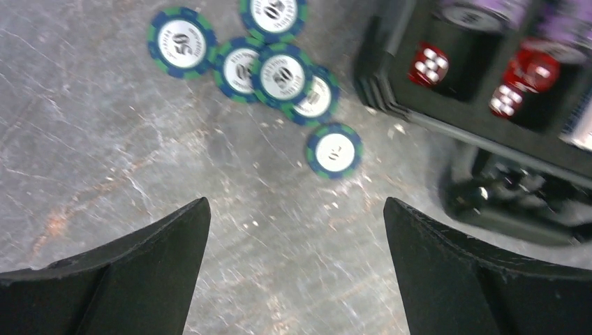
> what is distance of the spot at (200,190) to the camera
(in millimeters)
211 mm.
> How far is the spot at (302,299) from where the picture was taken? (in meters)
0.251 m.
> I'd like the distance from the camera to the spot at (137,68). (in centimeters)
18.2 cm.
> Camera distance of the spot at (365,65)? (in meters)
0.166 m.
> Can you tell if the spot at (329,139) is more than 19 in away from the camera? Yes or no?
No.
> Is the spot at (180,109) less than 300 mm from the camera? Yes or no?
Yes.
